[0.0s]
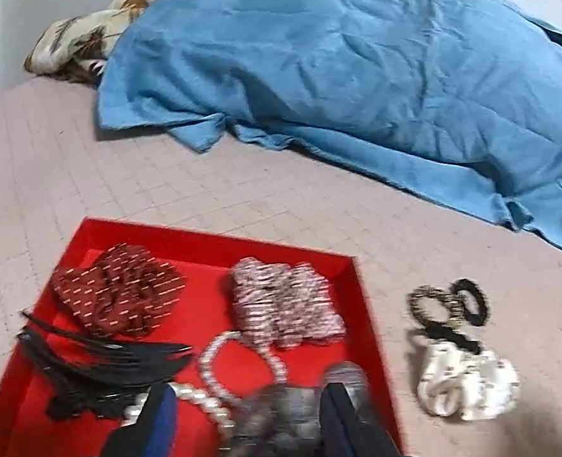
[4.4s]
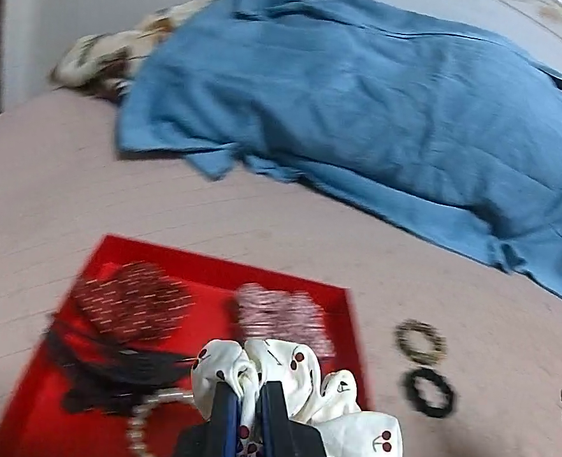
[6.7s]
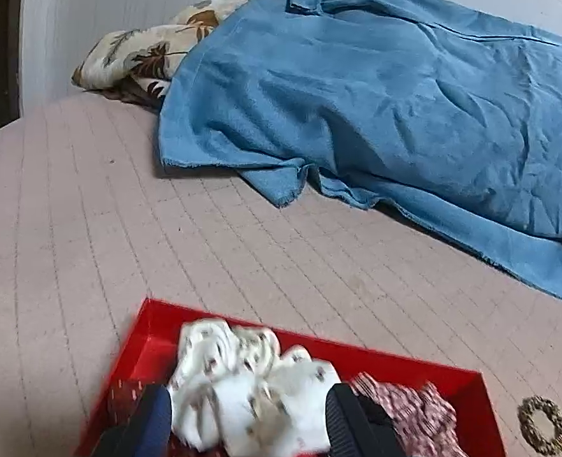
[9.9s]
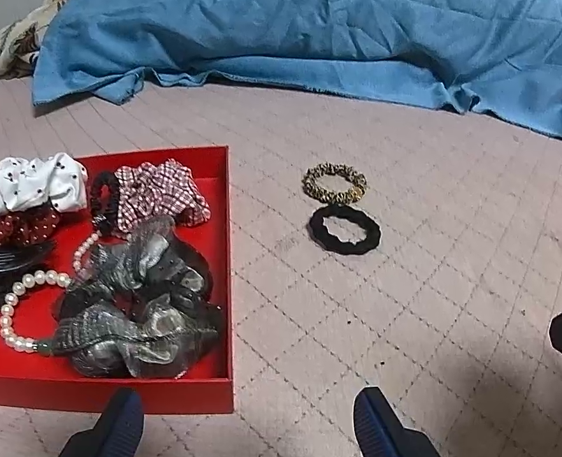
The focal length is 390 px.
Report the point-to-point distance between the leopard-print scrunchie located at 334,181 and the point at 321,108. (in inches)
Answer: 7.1
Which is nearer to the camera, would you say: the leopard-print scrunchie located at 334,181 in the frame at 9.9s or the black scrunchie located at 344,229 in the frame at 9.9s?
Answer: black scrunchie
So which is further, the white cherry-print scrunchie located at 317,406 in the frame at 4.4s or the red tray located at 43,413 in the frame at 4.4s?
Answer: red tray
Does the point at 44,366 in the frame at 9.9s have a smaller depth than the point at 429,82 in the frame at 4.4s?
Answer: Yes.
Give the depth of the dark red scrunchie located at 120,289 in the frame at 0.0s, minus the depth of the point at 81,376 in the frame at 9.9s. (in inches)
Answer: 2.2
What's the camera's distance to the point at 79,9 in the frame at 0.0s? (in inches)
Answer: 31.6
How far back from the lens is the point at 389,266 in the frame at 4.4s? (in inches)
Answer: 19.4
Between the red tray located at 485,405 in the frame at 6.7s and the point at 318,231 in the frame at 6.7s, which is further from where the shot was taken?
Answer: point at 318,231 in the frame at 6.7s
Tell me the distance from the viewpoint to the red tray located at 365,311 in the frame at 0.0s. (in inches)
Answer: 11.3
